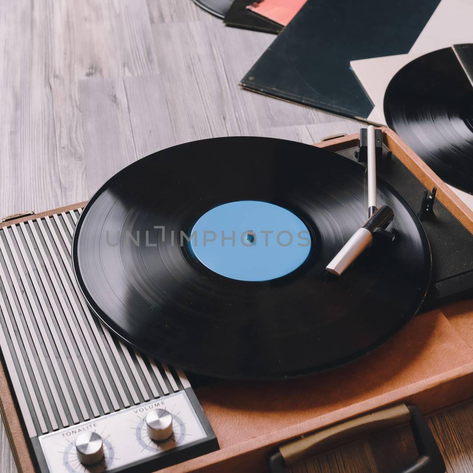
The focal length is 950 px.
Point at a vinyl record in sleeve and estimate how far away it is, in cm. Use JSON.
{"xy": [452, 127], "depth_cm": 104.0}
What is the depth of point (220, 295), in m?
0.744
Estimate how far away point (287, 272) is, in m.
0.765
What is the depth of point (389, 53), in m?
1.209
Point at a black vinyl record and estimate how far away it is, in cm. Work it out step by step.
Location: (235, 307)
Endpoints: (73, 244), (428, 279)
Size in the image = √((428 - 73)² + (279 - 244)²) = 357 px
Physical size ≈ 28.5 cm
Depth = focal length × physical size / size in the image = 950 × 28.5 / 357 = 75.8 cm
